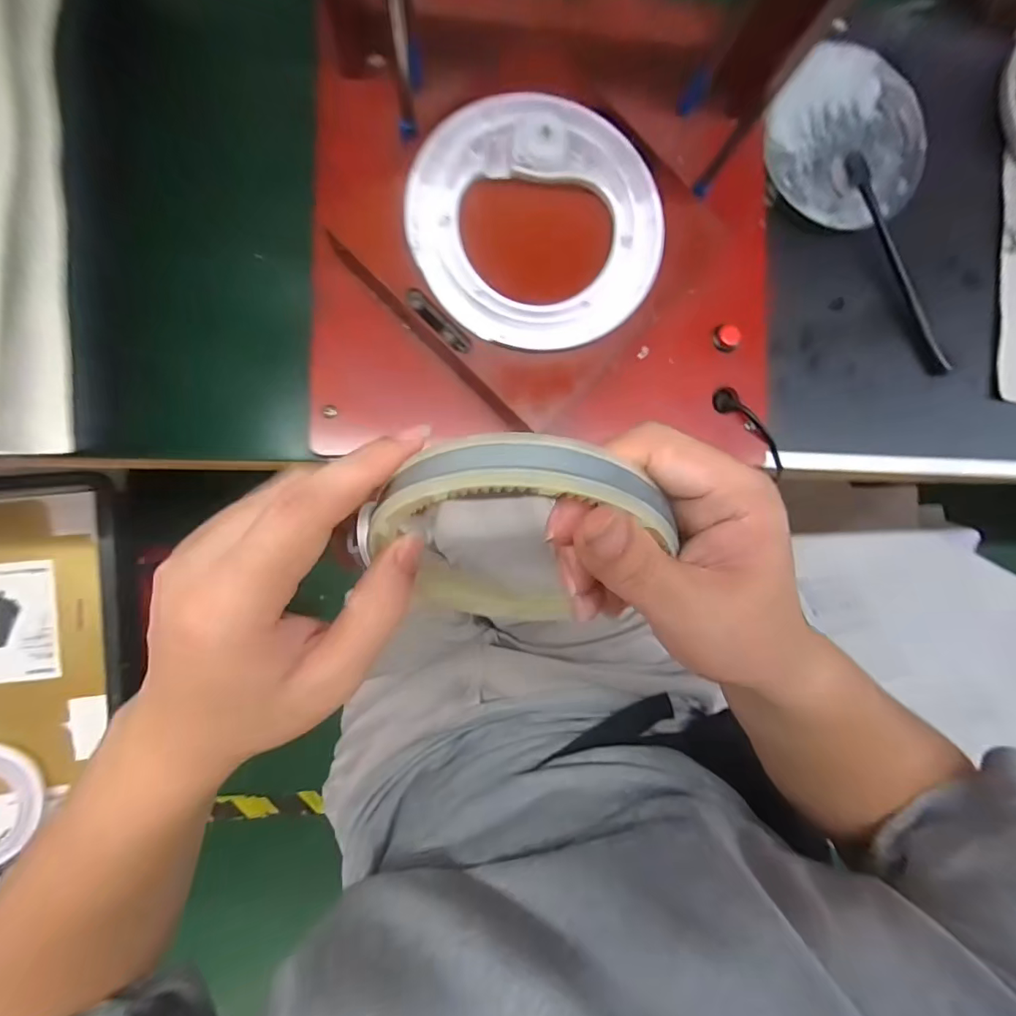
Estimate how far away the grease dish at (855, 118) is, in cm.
34.6
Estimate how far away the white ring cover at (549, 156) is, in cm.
25.0
